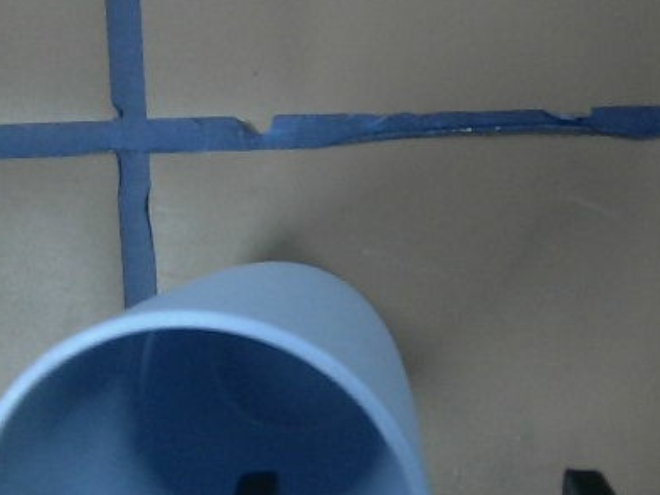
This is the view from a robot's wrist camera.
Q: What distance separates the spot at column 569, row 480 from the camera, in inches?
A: That's 5.8 inches.
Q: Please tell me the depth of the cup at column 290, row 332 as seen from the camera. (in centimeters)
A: About 13.0 centimeters from the camera.
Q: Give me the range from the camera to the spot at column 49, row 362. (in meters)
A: Approximately 0.144 meters.
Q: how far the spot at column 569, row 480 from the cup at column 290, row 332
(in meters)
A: Somewhere around 0.063 meters.
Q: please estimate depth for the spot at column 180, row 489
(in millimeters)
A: Estimated at 194 millimeters.
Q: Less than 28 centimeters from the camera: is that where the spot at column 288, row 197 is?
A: Yes.
